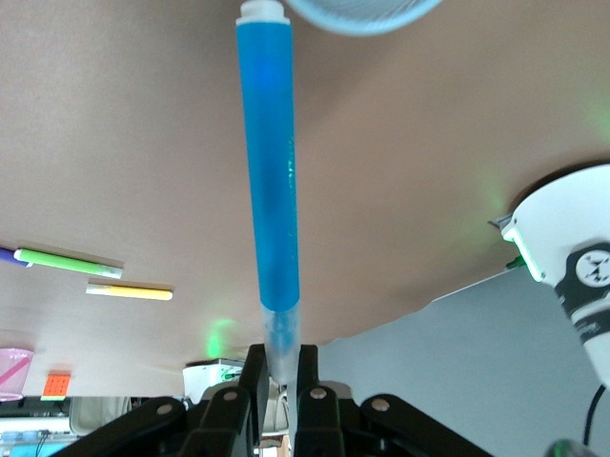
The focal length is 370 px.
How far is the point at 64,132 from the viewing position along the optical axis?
0.32 m

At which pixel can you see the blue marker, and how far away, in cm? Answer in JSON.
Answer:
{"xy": [267, 163], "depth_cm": 9.9}

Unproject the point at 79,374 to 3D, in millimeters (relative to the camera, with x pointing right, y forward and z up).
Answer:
(-722, 1159, -460)

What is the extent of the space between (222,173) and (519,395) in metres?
0.76

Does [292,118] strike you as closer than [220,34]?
Yes

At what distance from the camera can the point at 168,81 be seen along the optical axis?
11.33 inches

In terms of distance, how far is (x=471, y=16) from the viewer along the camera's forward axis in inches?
10.29

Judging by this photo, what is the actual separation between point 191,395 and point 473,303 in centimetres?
83.4

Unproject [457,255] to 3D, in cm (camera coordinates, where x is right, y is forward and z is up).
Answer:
(24.6, 60.5, -4.2)

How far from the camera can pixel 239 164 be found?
37.7 centimetres

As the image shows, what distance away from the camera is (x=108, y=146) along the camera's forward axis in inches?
13.43

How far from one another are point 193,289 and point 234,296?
80mm

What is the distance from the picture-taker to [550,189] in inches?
16.95

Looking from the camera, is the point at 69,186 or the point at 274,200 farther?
the point at 69,186

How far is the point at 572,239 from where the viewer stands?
16.11 inches

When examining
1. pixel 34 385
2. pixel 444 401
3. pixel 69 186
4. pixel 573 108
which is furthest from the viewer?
pixel 34 385

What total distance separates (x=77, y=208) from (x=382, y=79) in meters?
0.36

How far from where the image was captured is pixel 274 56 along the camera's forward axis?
88 mm
